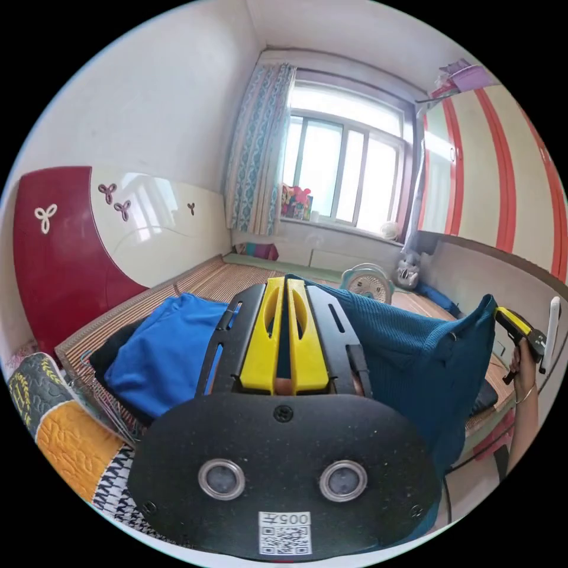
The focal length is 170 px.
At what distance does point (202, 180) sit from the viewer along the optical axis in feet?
3.640

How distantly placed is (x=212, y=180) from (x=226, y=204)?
0.982 ft

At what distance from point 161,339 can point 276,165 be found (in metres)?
1.765

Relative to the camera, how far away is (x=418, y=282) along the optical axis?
157.2 centimetres

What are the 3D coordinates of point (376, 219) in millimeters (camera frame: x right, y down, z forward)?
(1197, -888, 1909)

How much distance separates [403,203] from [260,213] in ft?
5.842

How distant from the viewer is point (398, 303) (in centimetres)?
121.9

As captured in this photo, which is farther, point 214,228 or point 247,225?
point 247,225

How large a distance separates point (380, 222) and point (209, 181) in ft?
6.769

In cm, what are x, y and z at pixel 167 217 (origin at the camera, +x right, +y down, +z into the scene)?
(-67.6, -39.7, 75.9)

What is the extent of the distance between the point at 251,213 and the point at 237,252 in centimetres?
46.5

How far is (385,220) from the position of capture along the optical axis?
1897mm

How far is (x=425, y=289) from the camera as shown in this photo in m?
1.461

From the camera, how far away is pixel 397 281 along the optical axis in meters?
1.674

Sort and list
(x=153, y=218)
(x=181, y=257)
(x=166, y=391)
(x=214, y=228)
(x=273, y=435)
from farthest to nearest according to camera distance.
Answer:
(x=214, y=228) → (x=181, y=257) → (x=153, y=218) → (x=166, y=391) → (x=273, y=435)

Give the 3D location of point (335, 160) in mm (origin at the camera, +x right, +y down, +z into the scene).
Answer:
(618, -1557, 1640)

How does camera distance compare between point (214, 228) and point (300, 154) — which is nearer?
point (214, 228)

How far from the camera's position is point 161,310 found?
13.27 inches

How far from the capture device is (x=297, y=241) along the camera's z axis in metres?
1.750

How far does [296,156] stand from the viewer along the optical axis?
1638mm

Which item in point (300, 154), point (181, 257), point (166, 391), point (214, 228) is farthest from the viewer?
point (300, 154)

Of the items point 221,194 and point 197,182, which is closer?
point 197,182

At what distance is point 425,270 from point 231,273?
220.3 cm
